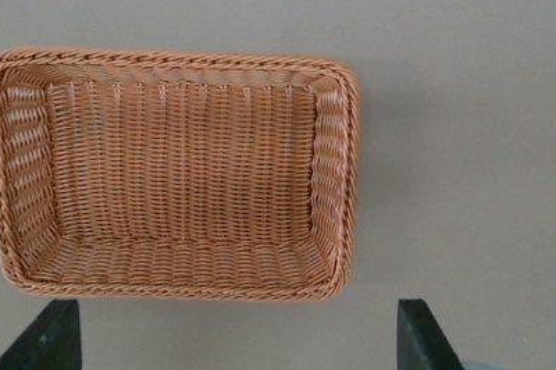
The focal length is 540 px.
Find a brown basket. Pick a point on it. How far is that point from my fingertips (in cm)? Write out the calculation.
Where the fingertips would meet: at (240, 311), depth ~ 16.4 cm
Brown basket: at (156, 174), depth ~ 56.3 cm
Ahead = object depth - fingertip depth = 56.3 - 16.4 = 39.9 cm
Right of the fingertips ~ -11.3 cm
Down from the fingertips ~ 0.8 cm
Straight-line distance = sqrt(ahead**2 + right**2 + down**2) = sqrt(39.9**2 + (-11.3)**2 + 0.8**2) = 41.5 cm
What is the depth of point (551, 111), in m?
0.560
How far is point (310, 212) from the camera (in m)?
0.574
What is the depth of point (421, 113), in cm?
55.8
